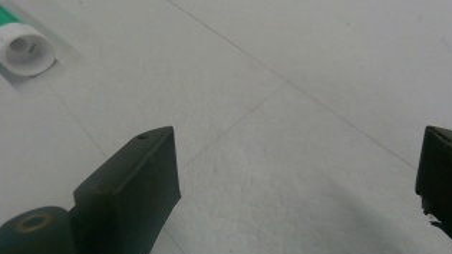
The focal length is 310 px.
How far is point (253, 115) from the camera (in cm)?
15.9
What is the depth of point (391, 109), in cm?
16.0
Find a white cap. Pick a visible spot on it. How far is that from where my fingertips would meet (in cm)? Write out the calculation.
Where the fingertips would meet: at (293, 144), depth ≈ 11.2 cm
White cap: at (22, 48), depth ≈ 16.8 cm
Forward = object depth - fingertip depth = 16.8 - 11.2 = 5.6 cm
Right of the fingertips ≈ -14.3 cm
Down from the fingertips ≈ -4.9 cm
Straight-line distance = sqrt(forward^2 + right^2 + down^2) = sqrt(5.6^2 + (-14.3)^2 + (-4.9)^2) = 16.1 cm
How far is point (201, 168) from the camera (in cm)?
14.2
